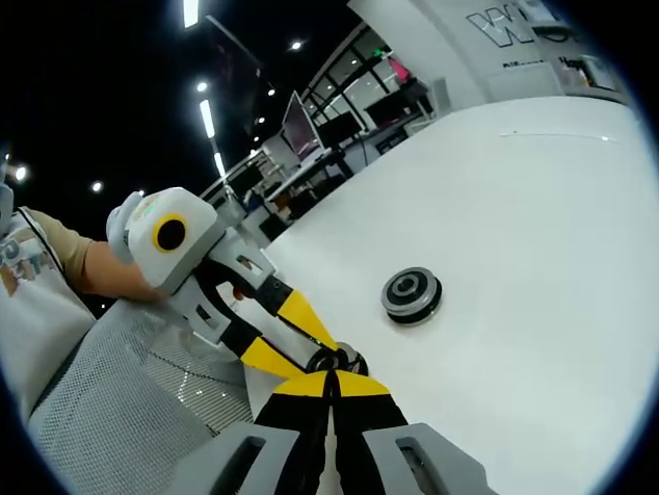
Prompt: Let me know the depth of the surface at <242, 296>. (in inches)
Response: Somewhere near 7.7 inches.

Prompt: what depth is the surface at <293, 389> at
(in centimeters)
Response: Depth: 7.6 centimeters.

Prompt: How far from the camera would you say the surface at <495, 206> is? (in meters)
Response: The surface at <495, 206> sits about 0.176 meters away.

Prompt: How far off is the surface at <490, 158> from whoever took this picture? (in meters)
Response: It's roughly 0.256 meters from the lens.

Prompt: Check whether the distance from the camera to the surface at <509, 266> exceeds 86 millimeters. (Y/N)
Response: Y

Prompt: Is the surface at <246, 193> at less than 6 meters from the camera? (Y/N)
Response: Y

